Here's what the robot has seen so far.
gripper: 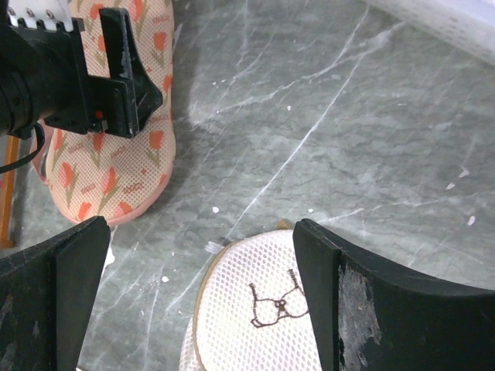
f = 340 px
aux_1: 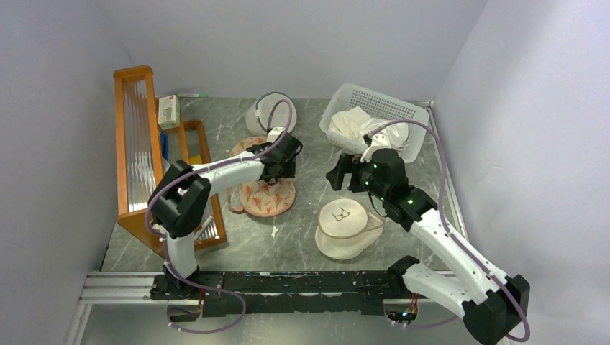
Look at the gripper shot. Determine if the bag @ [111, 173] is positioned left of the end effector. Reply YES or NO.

YES.

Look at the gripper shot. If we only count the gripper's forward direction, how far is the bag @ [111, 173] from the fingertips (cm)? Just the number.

15.7

